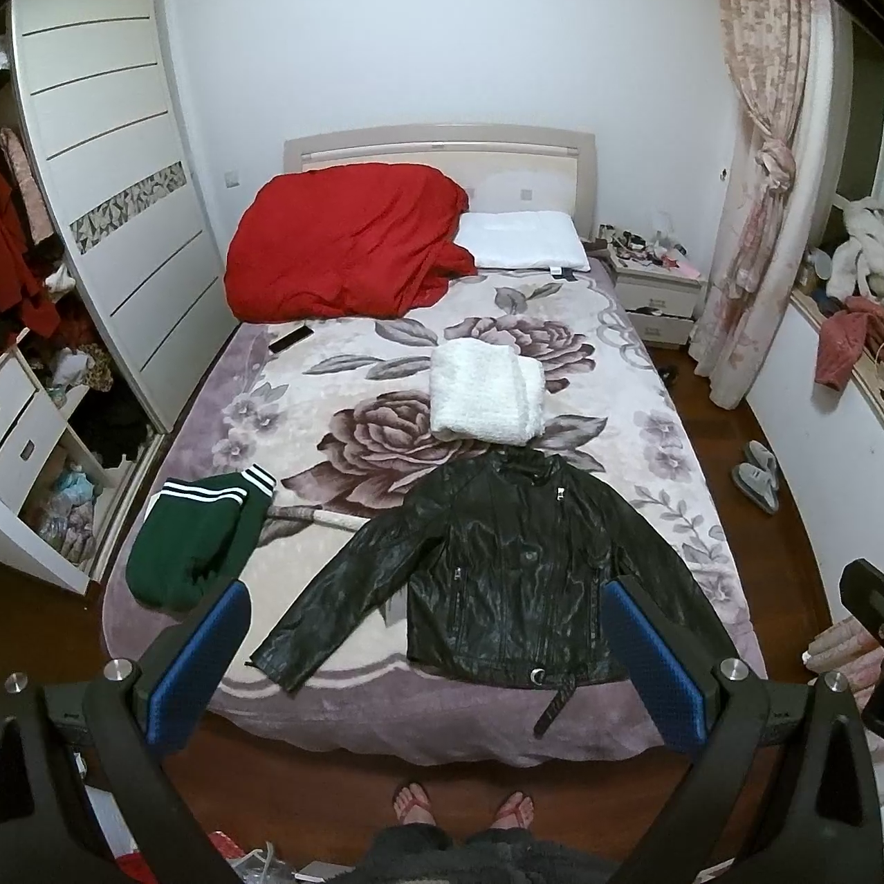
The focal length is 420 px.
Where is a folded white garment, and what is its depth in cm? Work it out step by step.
Position in the image: (485, 400)
Edge pixels: (429, 387), (544, 394)
Size in the image = √((544 - 429)² + (394 - 387)²) = 115 px
Physical size ≈ 27.8 cm
Depth = focal length × physical size / size in the image = 420 × 27.8 / 115 = 101.5 cm
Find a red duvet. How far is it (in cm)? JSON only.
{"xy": [344, 241], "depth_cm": 135.5}
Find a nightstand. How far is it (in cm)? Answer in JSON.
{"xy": [656, 289], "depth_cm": 167.3}
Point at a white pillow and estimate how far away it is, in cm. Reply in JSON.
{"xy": [521, 240], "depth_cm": 155.7}
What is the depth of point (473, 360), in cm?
99.4
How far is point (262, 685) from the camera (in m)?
0.649
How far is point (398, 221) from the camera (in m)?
1.391
